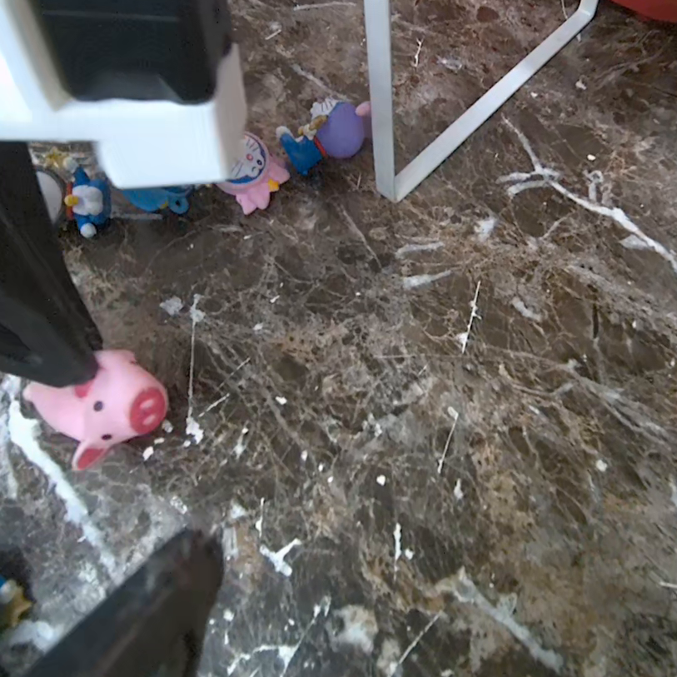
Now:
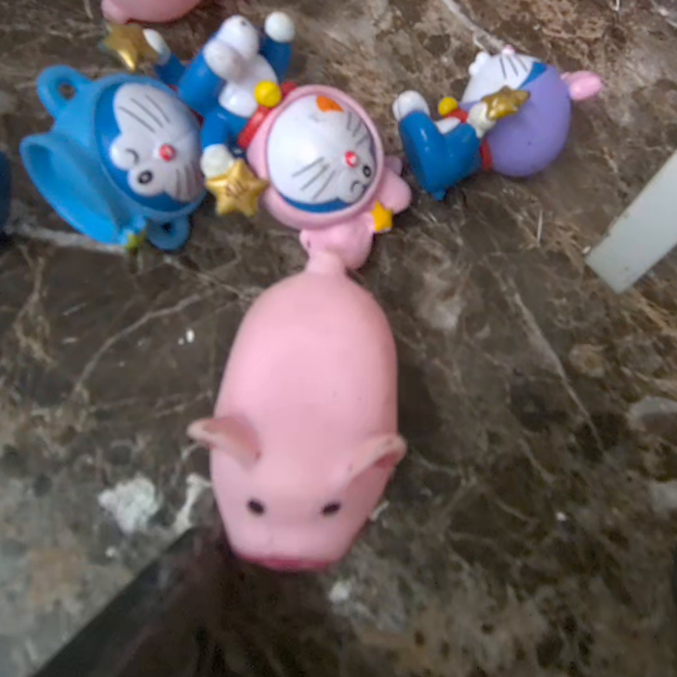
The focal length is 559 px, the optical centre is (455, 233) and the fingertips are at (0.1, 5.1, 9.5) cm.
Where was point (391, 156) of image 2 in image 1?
[274, 156]
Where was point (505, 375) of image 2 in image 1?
[336, 244]
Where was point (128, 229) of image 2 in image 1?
[160, 206]
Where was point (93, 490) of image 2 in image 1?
[156, 304]
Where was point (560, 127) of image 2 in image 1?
[360, 129]
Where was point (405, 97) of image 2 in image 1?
[278, 129]
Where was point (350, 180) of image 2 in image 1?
[251, 166]
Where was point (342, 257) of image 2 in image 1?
[256, 203]
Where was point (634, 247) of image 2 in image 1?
[405, 180]
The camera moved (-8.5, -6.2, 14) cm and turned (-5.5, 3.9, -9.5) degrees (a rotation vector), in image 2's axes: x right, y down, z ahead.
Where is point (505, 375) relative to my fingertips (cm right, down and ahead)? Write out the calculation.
Same point in image 1: (336, 244)
Lens distortion: small
With the camera's turn undone = (336, 244) rotated by (5.5, -3.9, 9.5) degrees = (299, 167)
Parallax in y = 167 - 375 = -208 px
Pixels from centre = 167 - 233 = -66 px
Depth = (focal length * move down - pixels from centre * move ahead) / parallax = (559 * (-6.2) - (-66) * 14) / (-208) = (-3465.8 - (-924)) / (-208) = -2541.8 / (-208) = 12.2 cm
Right of the camera: about 1.1 cm
Down from the camera: about 2.9 cm
From the fingertips = (right, down, depth) - fingertips = (1.1, 2.9, 12.2) - (0.1, 5.1, 9.5) = (1.0, -2.2, 2.7) cm
Between the fingers? no
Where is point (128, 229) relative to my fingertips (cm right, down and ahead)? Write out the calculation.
Same point in image 1: (160, 206)
Lens distortion: small
With the camera's turn undone = (160, 206) rotated by (5.5, -3.9, 9.5) degrees = (119, 95)
Parallax in y = 95 - 229 = -134 px
Pixels from centre = 95 - 233 = -138 px
Depth = (focal length * move down - pixels from centre * move ahead) / parallax = (559 * (-6.2) - (-138) * 14) / (-134) = (-3465.8 - (-1932)) / (-134) = -1533.8 / (-134) = 11.4 cm
Right of the camera = (x - centre x) * depth / focal length = (128 - 455) * 11.4 / 559 = -6.7 cm
Down from the camera = (y - centre y) * depth / focal length = (229 - 233) * 11.4 / 559 = -0.1 cm
From the fingertips = (right, down, depth) - fingertips = (-6.7, -0.1, 11.4) - (0.1, 5.1, 9.5) = (-6.8, -5.2, 1.9) cm
Between the fingers? no
